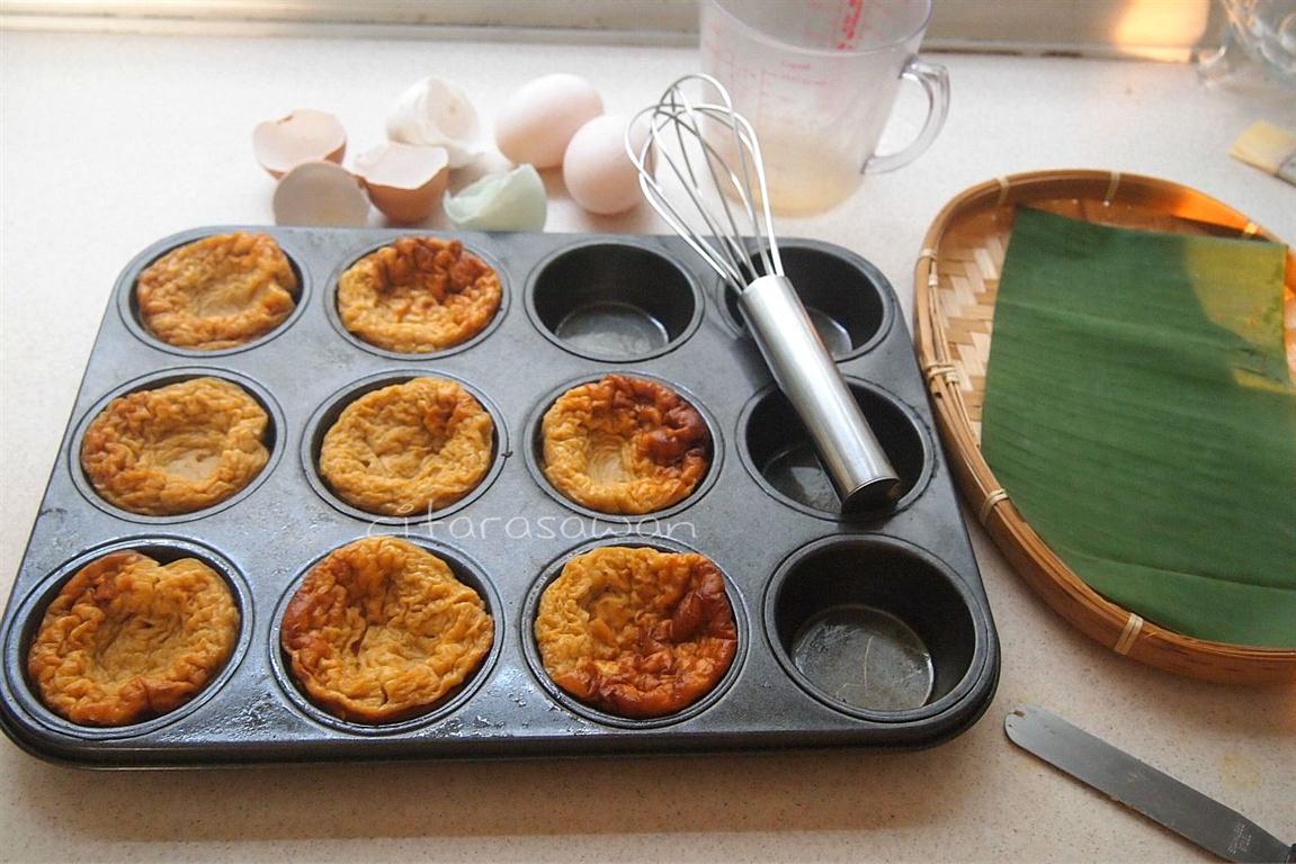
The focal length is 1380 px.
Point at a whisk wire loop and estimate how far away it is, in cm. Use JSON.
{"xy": [724, 172], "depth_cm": 59.5}
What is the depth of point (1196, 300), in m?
0.551
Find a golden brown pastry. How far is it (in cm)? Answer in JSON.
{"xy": [131, 639], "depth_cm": 43.8}
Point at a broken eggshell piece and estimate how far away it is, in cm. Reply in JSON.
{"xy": [500, 203], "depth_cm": 54.5}
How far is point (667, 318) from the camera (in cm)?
55.2
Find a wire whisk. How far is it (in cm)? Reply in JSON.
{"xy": [754, 268], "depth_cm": 54.1}
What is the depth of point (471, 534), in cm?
45.7
